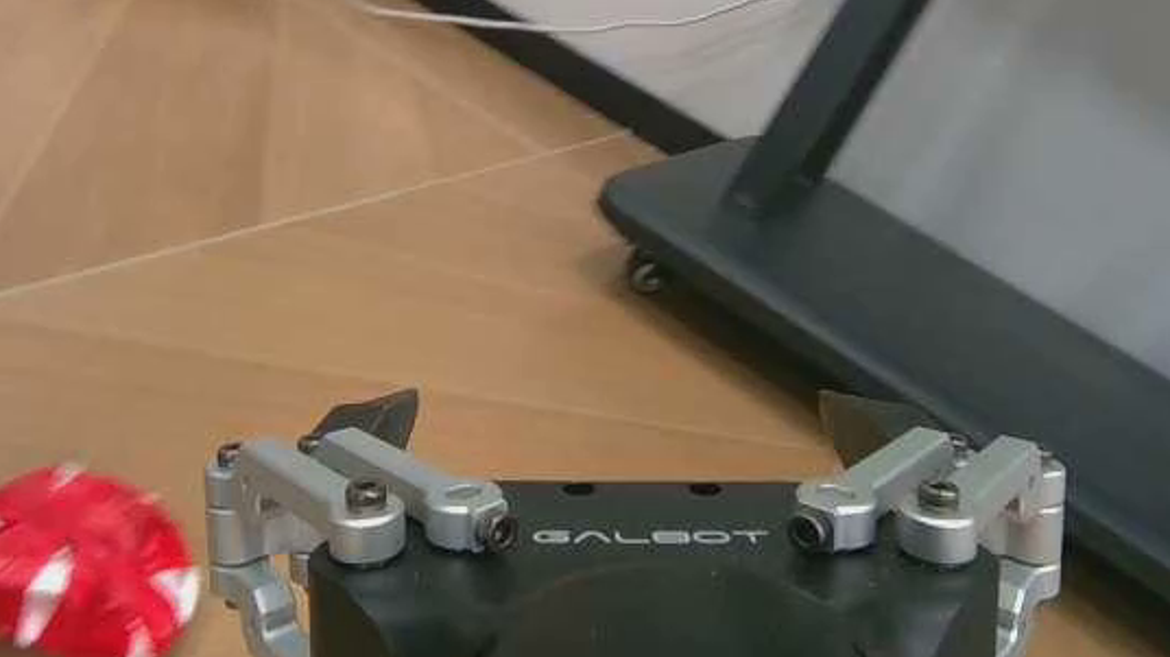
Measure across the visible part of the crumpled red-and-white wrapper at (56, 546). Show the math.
True span: about 6.2 cm
Edges: (22, 649), (81, 471)
Span in the image = sqrt((81 - 22)^2 + (649 - 471)^2) = 188 px
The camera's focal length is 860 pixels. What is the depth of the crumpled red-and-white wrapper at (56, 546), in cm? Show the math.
Distance from the camera = focal length * true span / span in the image = 860 * 6.2 / 188 = 28.4 cm
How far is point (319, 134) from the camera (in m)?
0.73
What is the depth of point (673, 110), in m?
1.10
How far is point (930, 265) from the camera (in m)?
0.86
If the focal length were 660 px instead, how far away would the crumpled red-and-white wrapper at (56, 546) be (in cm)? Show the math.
Distance from the camera = focal length * true span / span in the image = 660 * 6.2 / 188 = 21.8 cm
